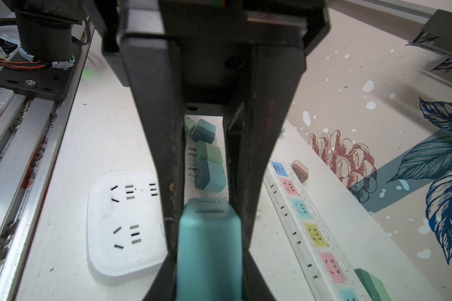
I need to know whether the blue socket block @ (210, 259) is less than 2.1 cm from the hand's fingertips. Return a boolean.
False

